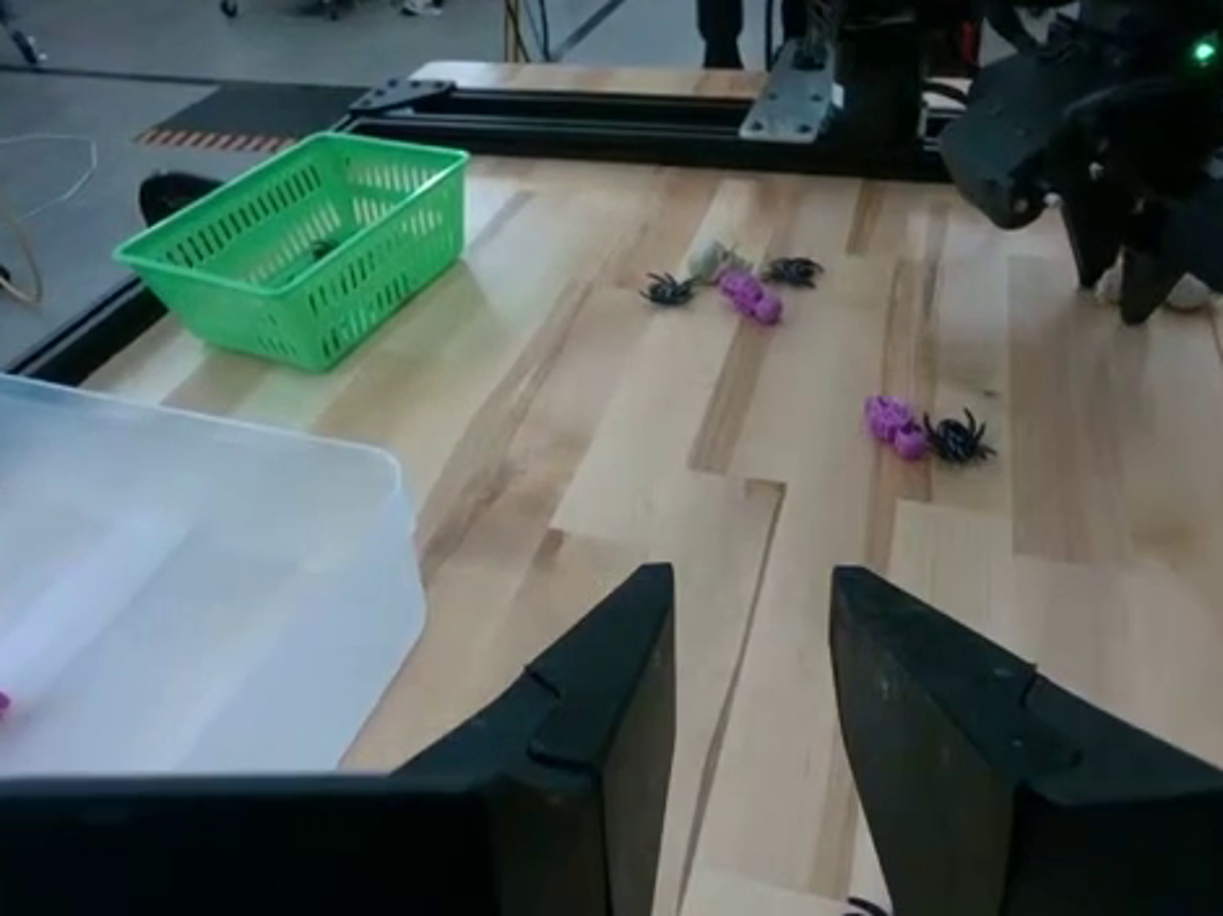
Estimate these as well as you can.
Trimming one side off the image so that the black spider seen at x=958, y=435 stays in, which side goes, the left or right?
a) left
b) right
a)
From the viewpoint of someone looking back toward the camera, is the teal bin seen at x=282, y=240 on their right or left?
a) left
b) right
b)
